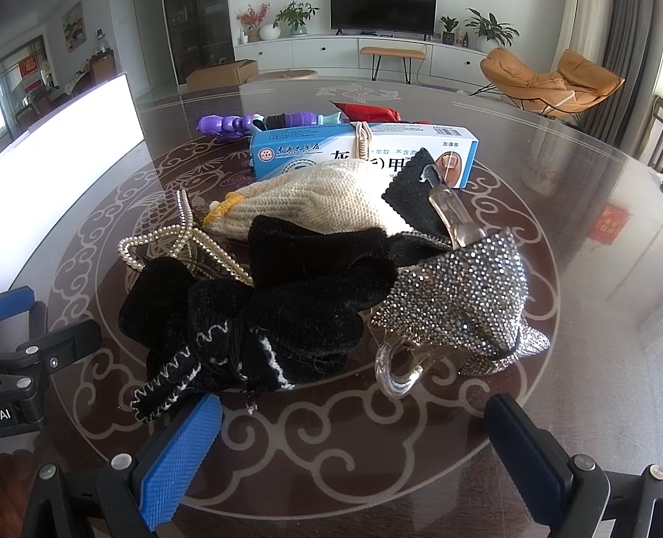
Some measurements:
From the viewpoint of this photo, the spot at (x=521, y=253) is 16.1 centimeters away.
The distance between the camera and the spot at (x=280, y=65) comes out to 245.4 centimeters.
Measured from the camera, the spot at (x=257, y=374) is 9.1 centimeters away.
A string stretched from the spot at (x=222, y=346) to the spot at (x=257, y=374) would measure 1.4 centimeters.
The distance between the lens and the spot at (x=231, y=497) is 8.6 centimeters.
The spot at (x=222, y=346) appears at a camera distance of 8.8 centimeters.
The range from the camera to the spot at (x=212, y=486) is 8.9 centimeters.
In camera coordinates, the spot at (x=266, y=360) has a depth of 9.0 centimeters.
